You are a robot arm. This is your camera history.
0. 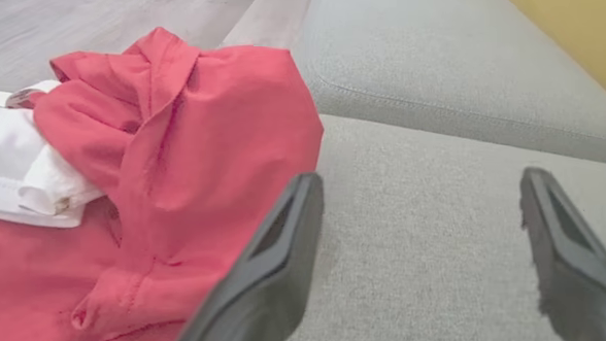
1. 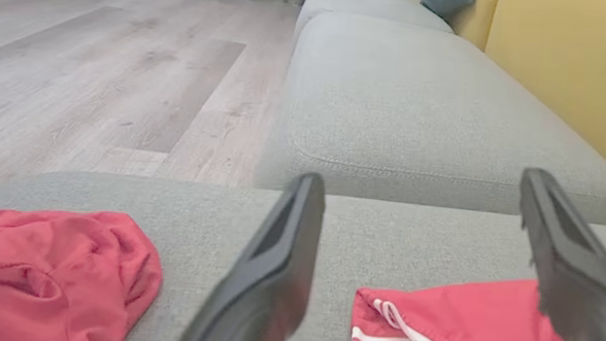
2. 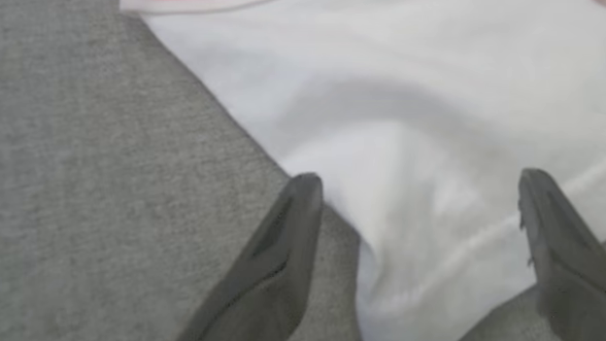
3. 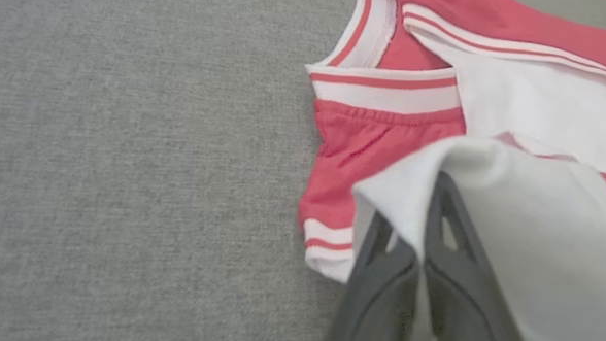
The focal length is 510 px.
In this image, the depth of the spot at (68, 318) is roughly 145 millimetres.
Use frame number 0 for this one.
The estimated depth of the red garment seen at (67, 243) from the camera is 269 millimetres.
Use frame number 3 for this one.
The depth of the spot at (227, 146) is 186 millimetres.
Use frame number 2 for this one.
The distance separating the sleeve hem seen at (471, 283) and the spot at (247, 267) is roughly 54 millimetres.
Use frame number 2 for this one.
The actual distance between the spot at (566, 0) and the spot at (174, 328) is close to 135 millimetres.
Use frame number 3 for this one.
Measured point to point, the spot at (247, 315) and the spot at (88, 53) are 119 millimetres apart.
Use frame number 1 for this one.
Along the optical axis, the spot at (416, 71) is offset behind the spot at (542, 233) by 915 millimetres.
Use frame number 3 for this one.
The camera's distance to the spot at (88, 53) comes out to 205 millimetres.
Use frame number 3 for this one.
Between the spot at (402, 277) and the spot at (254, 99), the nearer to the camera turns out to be the spot at (402, 277).
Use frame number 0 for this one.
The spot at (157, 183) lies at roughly 260 millimetres from the camera.
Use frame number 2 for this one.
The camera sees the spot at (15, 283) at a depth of 113 millimetres.
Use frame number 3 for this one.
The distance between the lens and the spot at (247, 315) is 151 millimetres.
